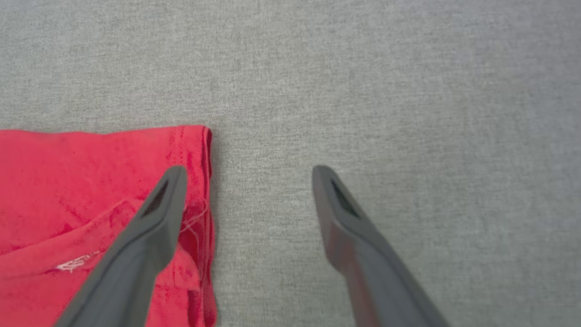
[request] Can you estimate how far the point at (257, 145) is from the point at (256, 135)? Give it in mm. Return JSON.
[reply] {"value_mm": 6}
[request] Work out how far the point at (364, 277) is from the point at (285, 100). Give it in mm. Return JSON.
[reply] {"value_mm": 132}
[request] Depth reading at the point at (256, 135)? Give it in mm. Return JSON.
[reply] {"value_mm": 183}
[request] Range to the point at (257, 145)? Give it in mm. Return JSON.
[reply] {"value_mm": 182}
